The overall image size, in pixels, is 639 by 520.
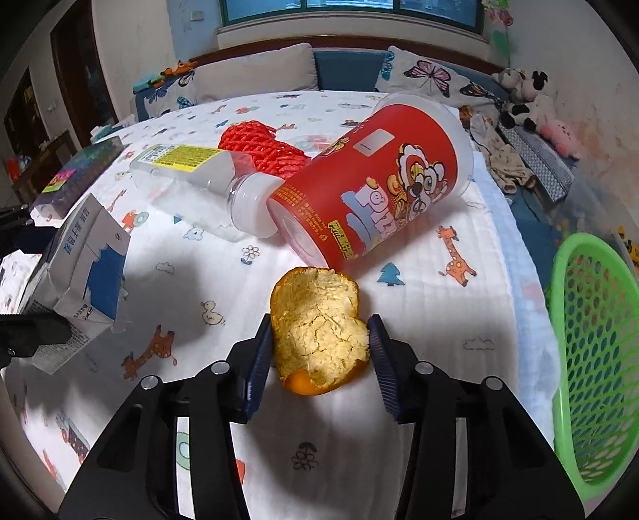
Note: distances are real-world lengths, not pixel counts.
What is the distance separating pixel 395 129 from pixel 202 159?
12.6 cm

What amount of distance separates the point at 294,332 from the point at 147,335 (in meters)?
0.10

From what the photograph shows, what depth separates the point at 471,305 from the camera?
12.9cm

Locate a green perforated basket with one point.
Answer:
[595,348]

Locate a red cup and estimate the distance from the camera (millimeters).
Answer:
(372, 184), 111 millimeters

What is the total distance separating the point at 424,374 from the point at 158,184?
0.724 feet

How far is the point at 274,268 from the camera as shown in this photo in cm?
15.4

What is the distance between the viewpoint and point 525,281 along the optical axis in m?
0.13

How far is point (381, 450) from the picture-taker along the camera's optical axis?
0.09m

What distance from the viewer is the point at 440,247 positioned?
158mm

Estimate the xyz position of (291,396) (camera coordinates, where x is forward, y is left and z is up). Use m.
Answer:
(0.106, 0.015, -0.067)

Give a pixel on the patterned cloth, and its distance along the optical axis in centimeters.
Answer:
(419, 320), 12.7 centimeters

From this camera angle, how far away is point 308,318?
0.11 metres

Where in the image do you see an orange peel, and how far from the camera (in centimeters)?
(318, 328), 10.4 centimeters

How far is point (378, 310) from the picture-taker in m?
0.13

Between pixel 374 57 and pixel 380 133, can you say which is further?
pixel 374 57

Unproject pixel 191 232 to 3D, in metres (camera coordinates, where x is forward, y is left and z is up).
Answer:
(0.178, 0.104, 0.021)

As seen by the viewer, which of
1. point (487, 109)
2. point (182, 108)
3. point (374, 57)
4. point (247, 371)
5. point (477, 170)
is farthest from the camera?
point (182, 108)

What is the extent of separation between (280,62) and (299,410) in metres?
1.17

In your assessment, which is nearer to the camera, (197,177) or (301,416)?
(301,416)

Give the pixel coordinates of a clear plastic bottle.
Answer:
(200, 176)

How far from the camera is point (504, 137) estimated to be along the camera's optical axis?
0.78m

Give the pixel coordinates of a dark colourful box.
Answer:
[80, 168]
